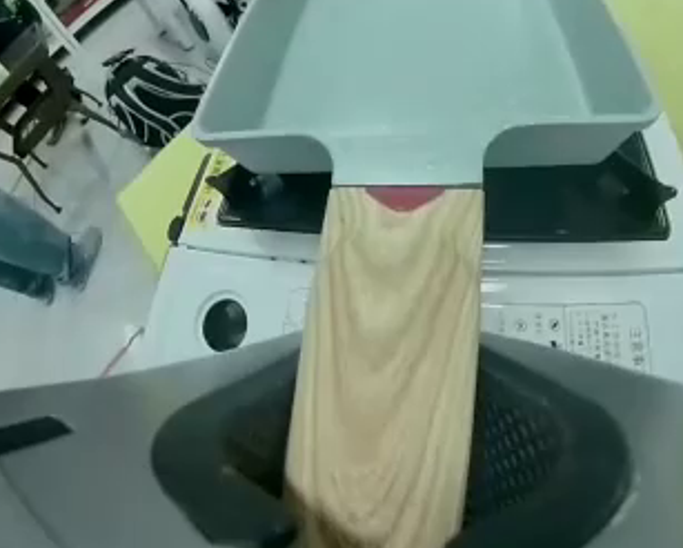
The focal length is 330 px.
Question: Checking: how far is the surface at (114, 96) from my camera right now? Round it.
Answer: 1.1 m

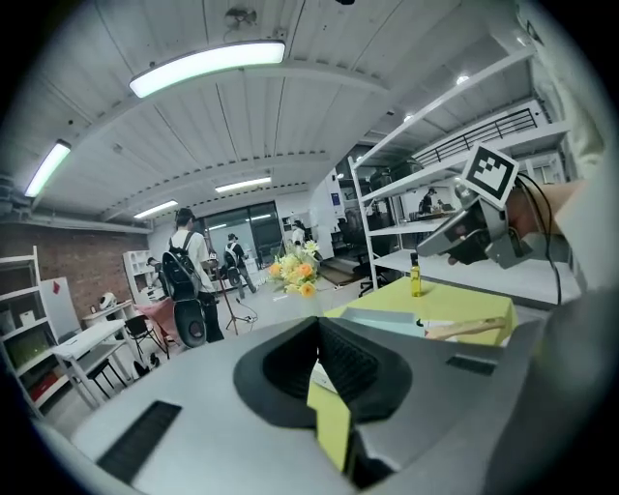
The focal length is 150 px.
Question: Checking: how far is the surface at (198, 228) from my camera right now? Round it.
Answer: 4.1 m

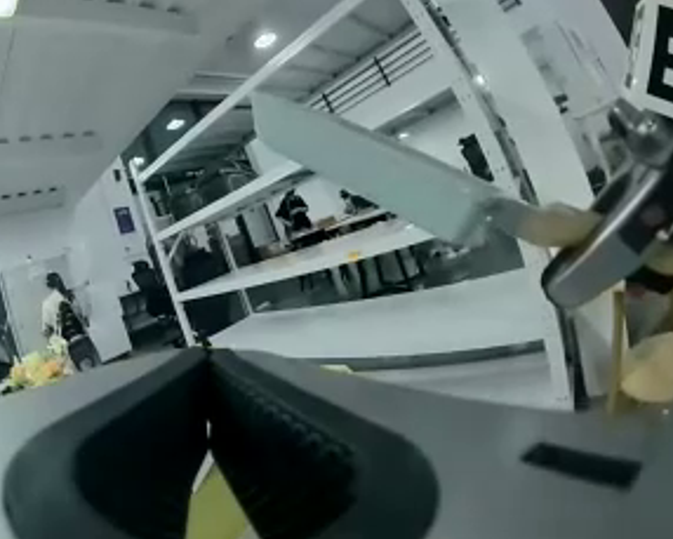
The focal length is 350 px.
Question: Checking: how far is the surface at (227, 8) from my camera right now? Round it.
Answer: 1.9 m

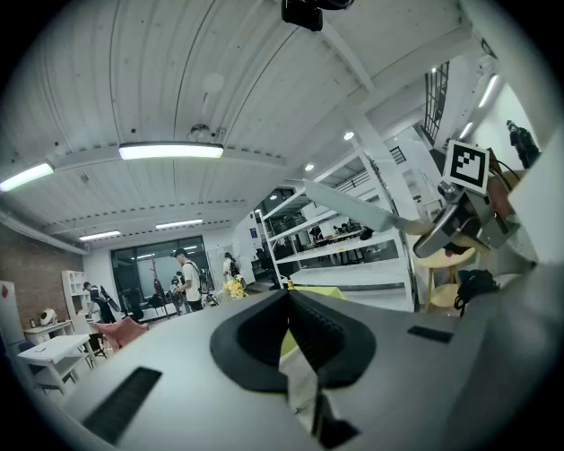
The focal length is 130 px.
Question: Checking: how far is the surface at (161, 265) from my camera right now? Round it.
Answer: 3.8 m

